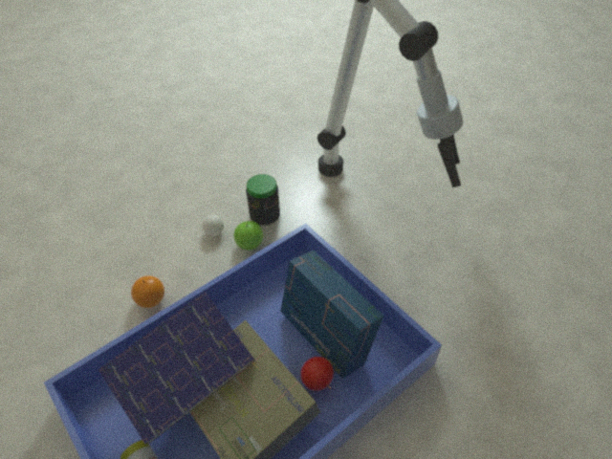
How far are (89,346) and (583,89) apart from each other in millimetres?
1605

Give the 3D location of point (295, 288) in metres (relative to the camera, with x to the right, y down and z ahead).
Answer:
(-0.021, 0.114, 0.983)

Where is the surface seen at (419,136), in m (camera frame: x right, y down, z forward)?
(0.329, -0.271, 1.470)

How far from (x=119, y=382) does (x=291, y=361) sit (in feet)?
1.048

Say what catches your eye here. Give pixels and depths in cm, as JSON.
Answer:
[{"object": "jar", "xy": [263, 199], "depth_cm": 117.5}, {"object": "box", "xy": [255, 405], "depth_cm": 85.5}, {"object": "ball", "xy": [212, 225], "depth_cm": 118.7}]

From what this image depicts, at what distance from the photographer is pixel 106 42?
1871 mm

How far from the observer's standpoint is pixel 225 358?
2.856 ft

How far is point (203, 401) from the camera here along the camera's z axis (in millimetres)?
875

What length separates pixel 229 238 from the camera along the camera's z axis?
3.996 ft

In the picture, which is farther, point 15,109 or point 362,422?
point 15,109

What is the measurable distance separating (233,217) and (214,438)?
57.0cm

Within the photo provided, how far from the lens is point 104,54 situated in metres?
1.815

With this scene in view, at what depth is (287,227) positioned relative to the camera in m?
1.240

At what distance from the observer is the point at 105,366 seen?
2.831 feet

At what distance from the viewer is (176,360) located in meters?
0.868

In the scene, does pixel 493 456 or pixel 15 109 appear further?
pixel 15 109

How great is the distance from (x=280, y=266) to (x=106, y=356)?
407 mm

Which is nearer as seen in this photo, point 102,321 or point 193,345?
point 193,345
